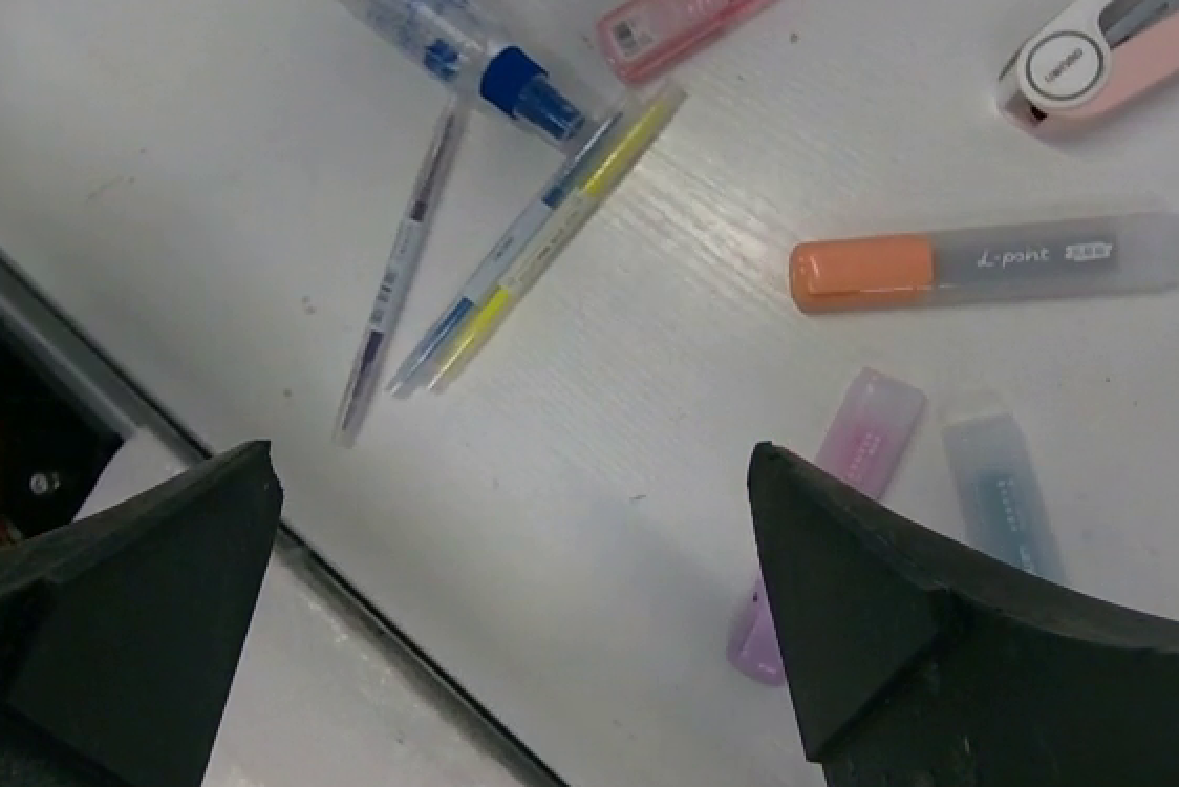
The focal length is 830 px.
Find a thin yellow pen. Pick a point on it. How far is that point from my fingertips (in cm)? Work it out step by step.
Where the fingertips would meet: pixel (510, 465), depth ≈ 14.9 cm
Thin yellow pen: pixel (630, 145), depth ≈ 31.3 cm
Forward = object depth - fingertip depth = 31.3 - 14.9 = 16.4 cm
Right of the fingertips ≈ 3.9 cm
Down from the fingertips ≈ -10.0 cm
Distance = √(forward² + right² + down²) = √(16.4² + 3.9² + (-10.0)²) = 19.6 cm
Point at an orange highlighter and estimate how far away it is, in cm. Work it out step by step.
Location: (1115, 254)
Edge pixels: (985, 230), (991, 299)
Span in the image = √((991 - 985)² + (299 - 230)²) = 69 px
Actual span ≈ 2.3 cm
Distance = focal length × actual span / span in the image = 830 × 2.3 / 69 = 27.7 cm
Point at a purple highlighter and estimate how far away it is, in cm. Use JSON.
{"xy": [871, 429], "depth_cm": 28.1}
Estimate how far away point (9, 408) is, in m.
0.396
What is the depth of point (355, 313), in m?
0.352
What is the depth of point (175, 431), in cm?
38.2
